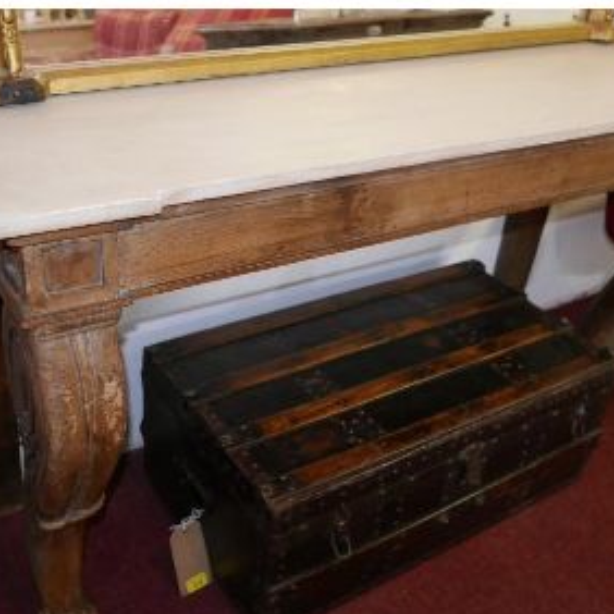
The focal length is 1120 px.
The actual length of the black storage trunk is close to 0.93 meters.
The vector from the marble table top at (x=312, y=125) to the black storage trunk at (x=366, y=430) has a length of 0.60 meters.
Of the black storage trunk and the wooden console table, nearest the camera position is the wooden console table.
The real-world distance between the carved gold frame at (x=16, y=81) and the wooden console table at (x=277, y=205) is approximately 0.47 meters.
